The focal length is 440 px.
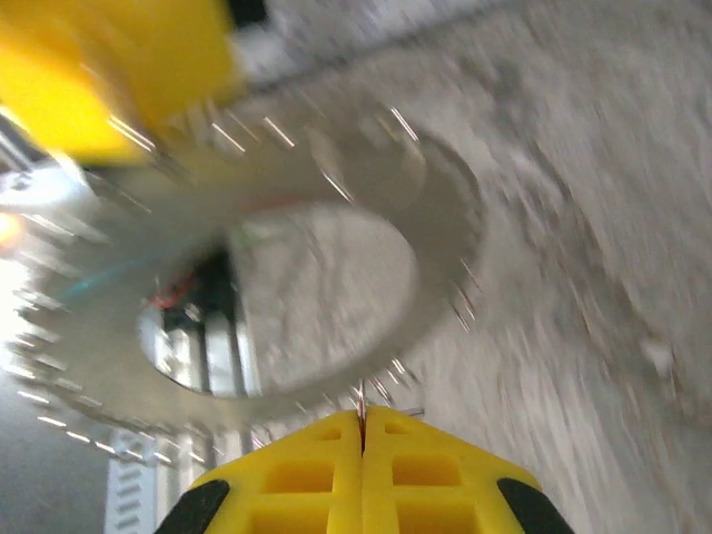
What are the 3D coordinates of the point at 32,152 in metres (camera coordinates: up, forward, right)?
(0.171, 0.643, -0.486)

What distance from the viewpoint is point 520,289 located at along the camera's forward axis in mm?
362

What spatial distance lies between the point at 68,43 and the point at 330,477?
0.280ft

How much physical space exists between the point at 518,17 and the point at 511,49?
3.43 inches

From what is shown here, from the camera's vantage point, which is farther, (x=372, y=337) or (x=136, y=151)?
(x=372, y=337)

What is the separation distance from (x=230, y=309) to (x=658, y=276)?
368 mm

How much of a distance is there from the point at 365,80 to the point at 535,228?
336mm

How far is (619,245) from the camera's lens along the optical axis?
368 millimetres

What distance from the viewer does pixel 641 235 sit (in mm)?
369

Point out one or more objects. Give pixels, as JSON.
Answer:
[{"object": "keyring", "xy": [445, 290]}]

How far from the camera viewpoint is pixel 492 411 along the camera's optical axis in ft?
1.020

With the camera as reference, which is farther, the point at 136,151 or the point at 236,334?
the point at 236,334

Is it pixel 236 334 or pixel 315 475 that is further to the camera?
pixel 236 334

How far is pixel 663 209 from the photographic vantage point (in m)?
0.380

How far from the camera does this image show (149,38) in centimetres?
7.6

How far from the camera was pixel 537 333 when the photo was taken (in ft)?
1.106

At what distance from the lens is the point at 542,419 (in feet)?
0.984

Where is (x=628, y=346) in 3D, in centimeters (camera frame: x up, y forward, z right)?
(-5.8, 31.8, 19.9)
